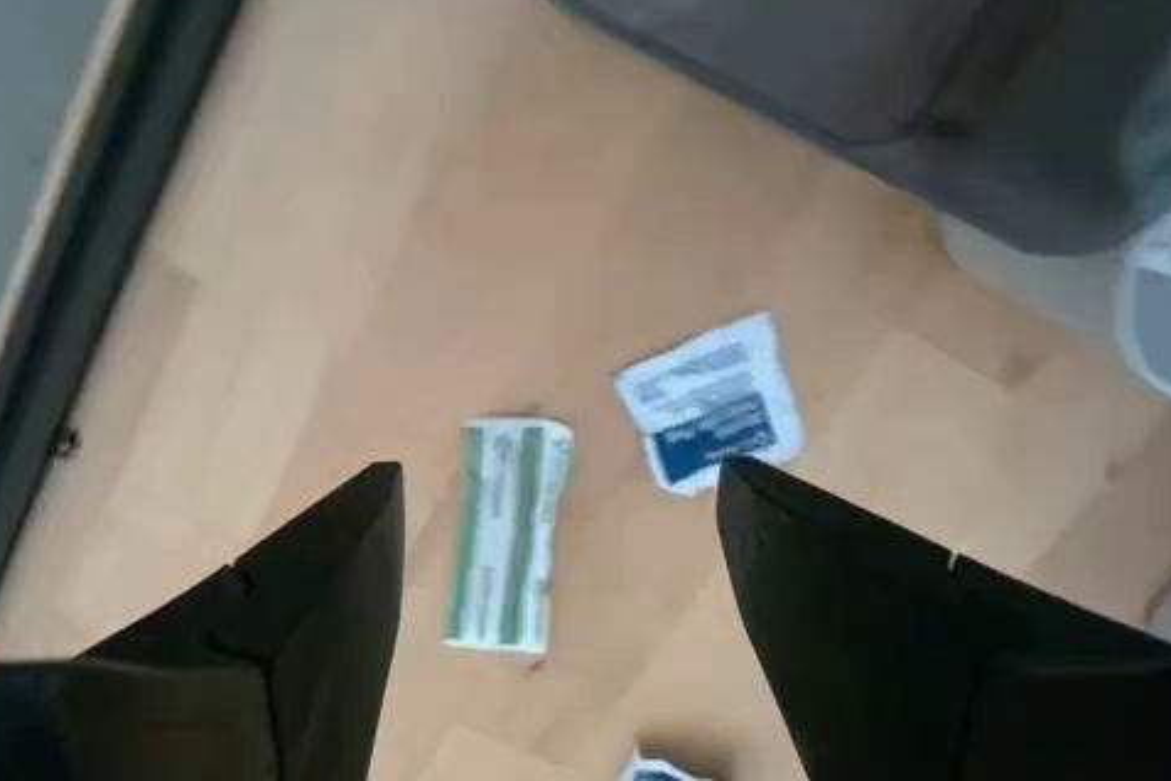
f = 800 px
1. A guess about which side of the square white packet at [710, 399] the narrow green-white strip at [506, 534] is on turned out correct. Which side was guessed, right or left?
Left
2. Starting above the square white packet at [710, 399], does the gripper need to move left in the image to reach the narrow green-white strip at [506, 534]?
Yes
